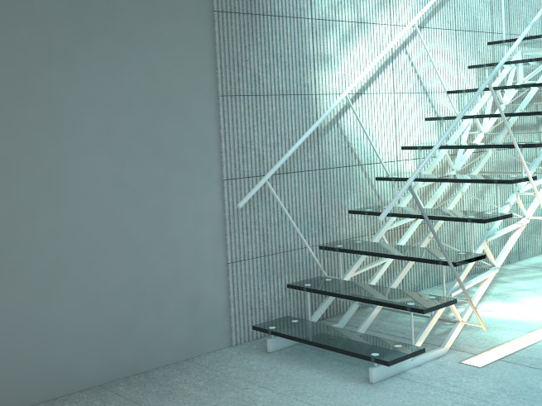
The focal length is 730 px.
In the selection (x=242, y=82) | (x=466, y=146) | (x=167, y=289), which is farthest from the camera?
(x=466, y=146)

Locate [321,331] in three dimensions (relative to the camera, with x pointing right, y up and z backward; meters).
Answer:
(0.23, -0.58, -3.37)

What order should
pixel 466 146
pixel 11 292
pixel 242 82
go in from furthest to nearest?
pixel 466 146, pixel 242 82, pixel 11 292

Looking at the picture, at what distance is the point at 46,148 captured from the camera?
2.93 meters

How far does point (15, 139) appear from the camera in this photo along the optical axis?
112 inches

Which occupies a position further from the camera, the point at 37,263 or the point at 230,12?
the point at 230,12

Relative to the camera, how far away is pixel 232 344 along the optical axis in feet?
11.8

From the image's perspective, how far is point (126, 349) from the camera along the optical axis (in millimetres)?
3222

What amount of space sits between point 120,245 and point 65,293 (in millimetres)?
309

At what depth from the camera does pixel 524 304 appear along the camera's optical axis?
4.10m

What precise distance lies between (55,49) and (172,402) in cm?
148

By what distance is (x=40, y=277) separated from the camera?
2944 millimetres

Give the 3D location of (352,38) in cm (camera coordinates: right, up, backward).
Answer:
(46, 93, -408)

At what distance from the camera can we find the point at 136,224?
10.6 feet

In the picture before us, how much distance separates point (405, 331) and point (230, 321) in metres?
0.87

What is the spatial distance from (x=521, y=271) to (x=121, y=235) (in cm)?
293

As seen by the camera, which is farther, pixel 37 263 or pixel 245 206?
pixel 245 206

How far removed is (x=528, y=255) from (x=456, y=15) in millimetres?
1866

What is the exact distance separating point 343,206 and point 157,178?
122cm

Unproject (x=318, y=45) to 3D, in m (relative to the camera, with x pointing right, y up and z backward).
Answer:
(0.25, 0.84, -3.90)

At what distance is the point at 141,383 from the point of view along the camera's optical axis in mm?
3140

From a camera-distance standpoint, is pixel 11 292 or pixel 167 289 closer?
pixel 11 292

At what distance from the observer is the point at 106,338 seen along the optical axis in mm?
3155
